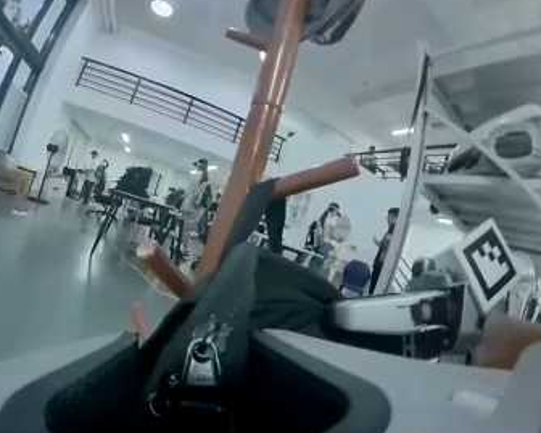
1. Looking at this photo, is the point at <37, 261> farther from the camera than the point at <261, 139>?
Yes.
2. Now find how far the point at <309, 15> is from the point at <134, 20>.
Best guess: 6.98 m.
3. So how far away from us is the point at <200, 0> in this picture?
The depth is 4.05 m.
